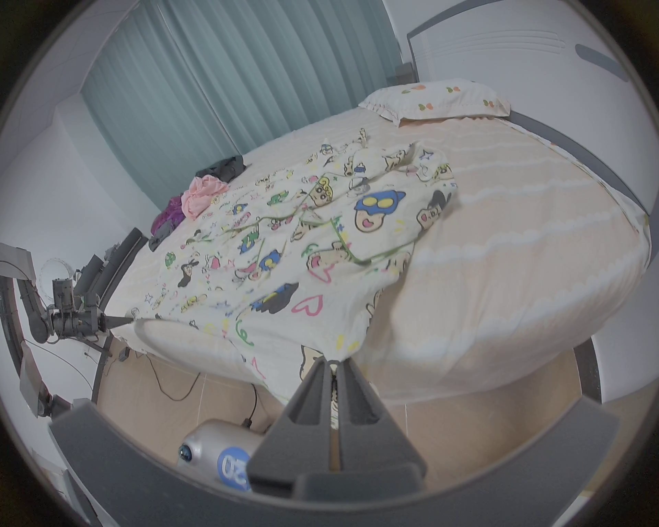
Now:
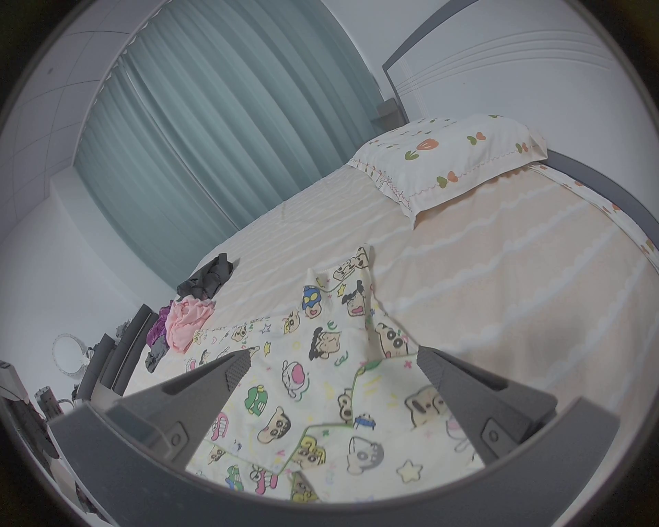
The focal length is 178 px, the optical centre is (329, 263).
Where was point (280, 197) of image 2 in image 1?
[288, 130]
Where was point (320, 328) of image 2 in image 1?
[332, 156]
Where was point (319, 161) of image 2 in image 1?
[331, 103]
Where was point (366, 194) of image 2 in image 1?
[370, 119]
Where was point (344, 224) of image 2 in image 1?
[351, 131]
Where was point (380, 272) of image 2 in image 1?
[372, 141]
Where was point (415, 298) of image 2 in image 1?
[392, 145]
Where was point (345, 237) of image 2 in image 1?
[351, 135]
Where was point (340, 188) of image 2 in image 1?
[349, 118]
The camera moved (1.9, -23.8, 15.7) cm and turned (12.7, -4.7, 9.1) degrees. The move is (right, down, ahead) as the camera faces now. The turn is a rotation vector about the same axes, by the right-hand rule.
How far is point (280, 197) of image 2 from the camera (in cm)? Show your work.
Match in image 1: (288, 130)
Lens distortion: too large to triangulate
Depth ≈ 143.3 cm
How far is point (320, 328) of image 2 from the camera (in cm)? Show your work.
Match in image 1: (332, 156)
Lens distortion: too large to triangulate
Depth ≈ 23.4 cm
